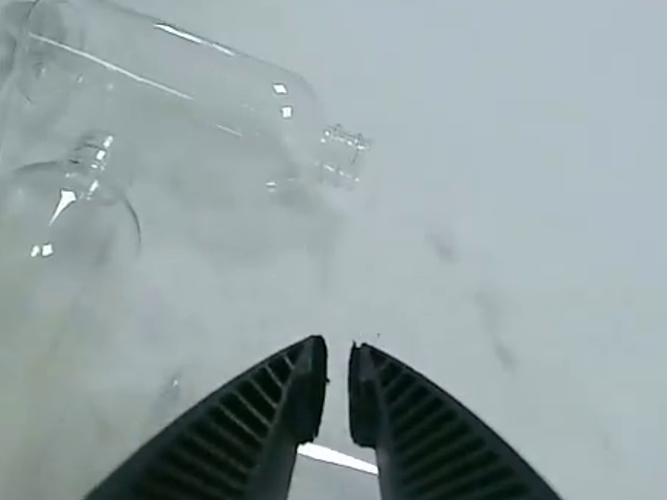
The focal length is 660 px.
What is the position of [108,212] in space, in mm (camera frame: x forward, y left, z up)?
(214, 71, 12)

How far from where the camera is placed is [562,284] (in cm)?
21.9

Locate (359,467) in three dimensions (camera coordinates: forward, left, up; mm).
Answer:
(181, -7, -60)

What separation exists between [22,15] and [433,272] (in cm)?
17.8

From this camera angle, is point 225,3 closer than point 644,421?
No

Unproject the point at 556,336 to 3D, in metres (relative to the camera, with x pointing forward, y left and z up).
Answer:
(0.208, -0.072, -0.028)

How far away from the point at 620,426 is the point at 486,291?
5.7 centimetres

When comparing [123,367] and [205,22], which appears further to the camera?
[205,22]

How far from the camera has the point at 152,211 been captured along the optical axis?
0.712 ft

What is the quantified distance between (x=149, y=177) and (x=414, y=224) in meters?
0.09

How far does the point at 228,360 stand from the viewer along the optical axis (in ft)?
0.64

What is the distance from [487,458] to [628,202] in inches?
6.92

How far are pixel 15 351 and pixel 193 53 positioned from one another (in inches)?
5.01

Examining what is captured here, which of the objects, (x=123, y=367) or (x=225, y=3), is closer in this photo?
(x=123, y=367)

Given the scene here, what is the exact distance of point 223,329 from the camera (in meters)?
0.20

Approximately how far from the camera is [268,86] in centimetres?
25.1

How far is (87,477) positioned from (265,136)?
0.12 metres

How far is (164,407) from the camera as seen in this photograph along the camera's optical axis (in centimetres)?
18.5

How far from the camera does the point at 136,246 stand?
8.25 inches

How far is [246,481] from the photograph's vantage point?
0.309 feet

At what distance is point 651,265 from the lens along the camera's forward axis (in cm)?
22.8
